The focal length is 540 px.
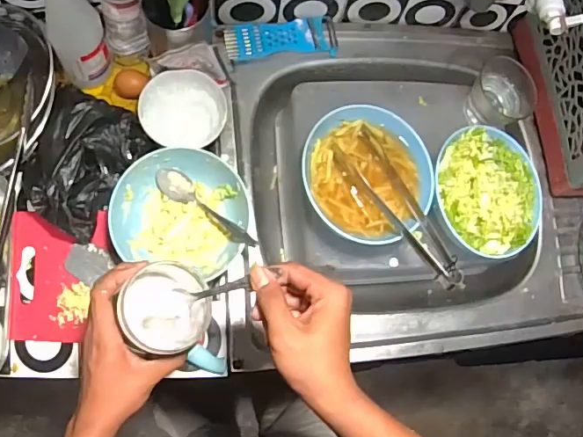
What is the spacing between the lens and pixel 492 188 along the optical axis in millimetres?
726

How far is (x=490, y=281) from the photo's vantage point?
0.90 m

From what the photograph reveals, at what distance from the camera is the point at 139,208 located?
0.71 meters

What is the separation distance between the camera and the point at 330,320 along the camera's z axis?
45.4 centimetres

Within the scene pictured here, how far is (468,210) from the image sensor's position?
71.8cm

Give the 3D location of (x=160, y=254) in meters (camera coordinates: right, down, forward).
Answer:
(-0.169, 0.047, 0.686)

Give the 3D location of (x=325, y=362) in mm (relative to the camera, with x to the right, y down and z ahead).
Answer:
(32, 121, 449)

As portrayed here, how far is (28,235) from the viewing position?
70.0 cm

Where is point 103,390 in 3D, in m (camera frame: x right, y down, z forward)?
(-0.176, 0.168, 0.483)

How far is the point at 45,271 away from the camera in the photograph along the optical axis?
0.69 m

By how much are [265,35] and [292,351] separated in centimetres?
52.2

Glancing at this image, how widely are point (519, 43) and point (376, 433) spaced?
73.1 centimetres

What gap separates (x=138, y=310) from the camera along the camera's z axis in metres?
0.56

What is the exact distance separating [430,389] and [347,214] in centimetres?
108.2

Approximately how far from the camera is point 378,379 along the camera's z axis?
1506 millimetres
